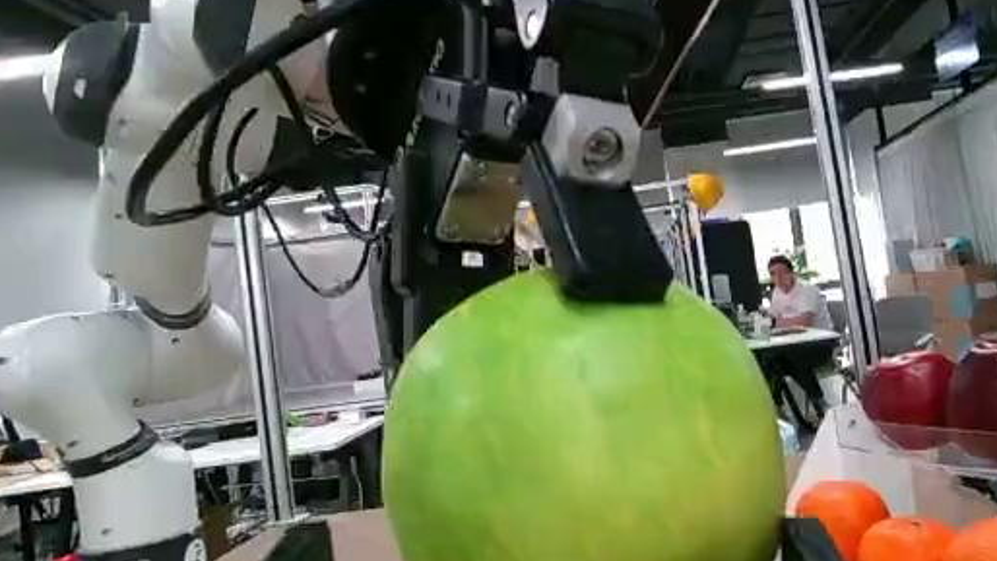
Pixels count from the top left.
What is the Euclidean distance from the gripper fingertips to the apple near (584, 476), in m? Number only. -> 0.041
